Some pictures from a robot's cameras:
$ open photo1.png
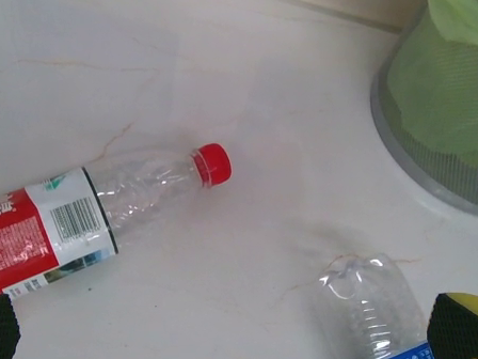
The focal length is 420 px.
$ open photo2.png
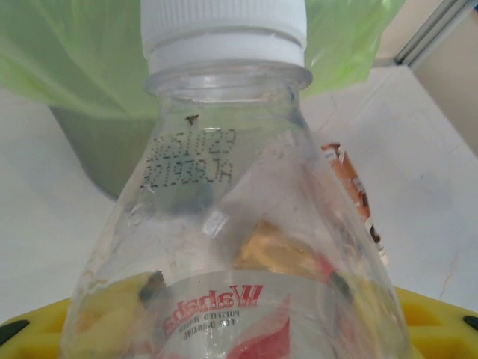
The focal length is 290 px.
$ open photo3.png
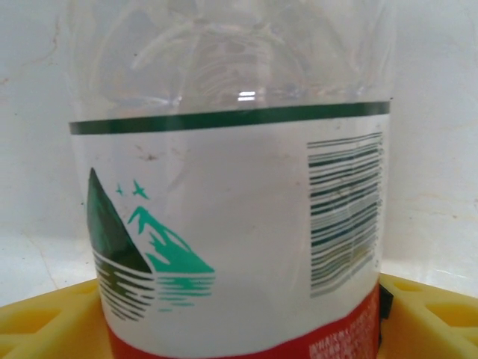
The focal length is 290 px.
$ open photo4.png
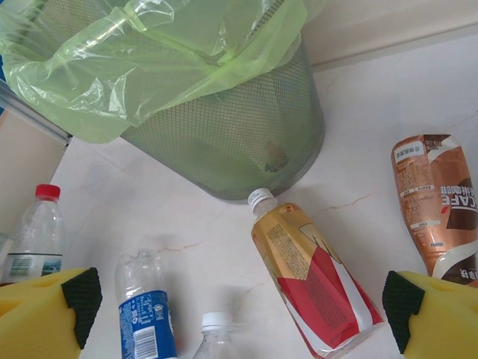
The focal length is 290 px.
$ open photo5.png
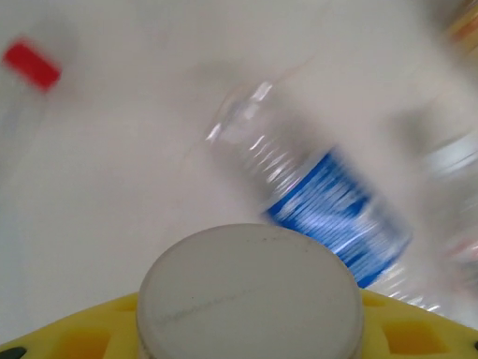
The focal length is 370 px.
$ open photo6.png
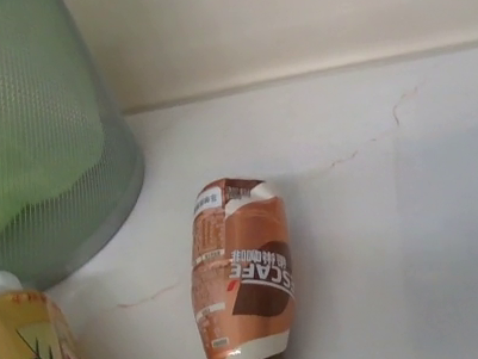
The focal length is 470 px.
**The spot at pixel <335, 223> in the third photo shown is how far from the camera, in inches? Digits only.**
2.4

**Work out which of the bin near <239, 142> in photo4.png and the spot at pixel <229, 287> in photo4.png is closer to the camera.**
bin near <239, 142> in photo4.png

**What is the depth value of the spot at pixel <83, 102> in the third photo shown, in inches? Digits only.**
3.9

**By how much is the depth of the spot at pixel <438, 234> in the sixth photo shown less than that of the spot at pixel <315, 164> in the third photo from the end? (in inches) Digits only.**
3.7

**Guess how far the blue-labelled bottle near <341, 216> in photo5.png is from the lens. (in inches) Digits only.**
8.7

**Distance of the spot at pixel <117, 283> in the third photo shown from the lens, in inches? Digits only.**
2.3

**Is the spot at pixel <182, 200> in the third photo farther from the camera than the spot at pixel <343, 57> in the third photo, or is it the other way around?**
spot at pixel <343, 57> in the third photo

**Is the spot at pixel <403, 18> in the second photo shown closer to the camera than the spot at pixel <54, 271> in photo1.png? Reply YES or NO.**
NO

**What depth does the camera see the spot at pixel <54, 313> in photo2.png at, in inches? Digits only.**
2.6

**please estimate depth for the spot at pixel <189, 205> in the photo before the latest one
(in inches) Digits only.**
10.4

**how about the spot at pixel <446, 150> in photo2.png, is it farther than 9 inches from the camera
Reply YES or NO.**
YES

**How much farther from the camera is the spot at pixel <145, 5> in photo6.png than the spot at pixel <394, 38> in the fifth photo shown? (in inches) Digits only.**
6.5

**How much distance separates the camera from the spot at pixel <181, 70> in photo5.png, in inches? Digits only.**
10.6

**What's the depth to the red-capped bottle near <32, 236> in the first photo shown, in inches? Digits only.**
9.8

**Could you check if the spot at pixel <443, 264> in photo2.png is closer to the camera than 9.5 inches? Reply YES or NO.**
NO

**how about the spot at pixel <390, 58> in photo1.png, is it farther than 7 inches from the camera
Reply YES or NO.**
YES

